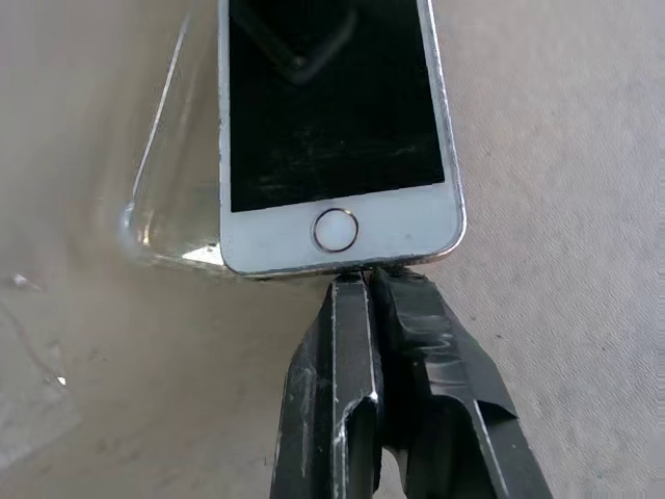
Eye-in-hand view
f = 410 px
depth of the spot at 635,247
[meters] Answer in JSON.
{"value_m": 0.104}

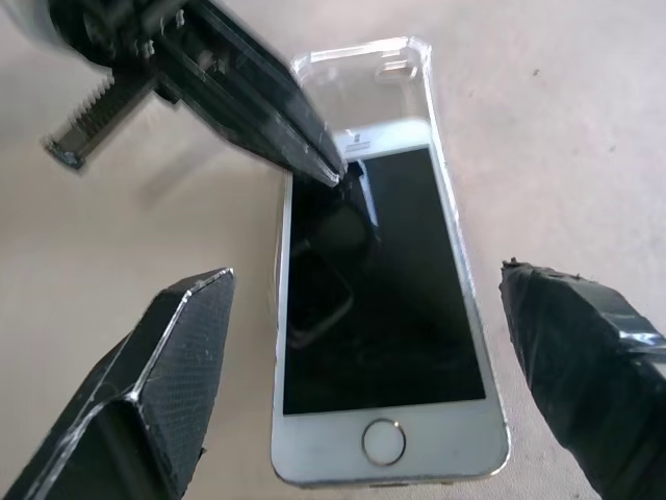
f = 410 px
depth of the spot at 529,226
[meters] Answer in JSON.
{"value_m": 0.137}

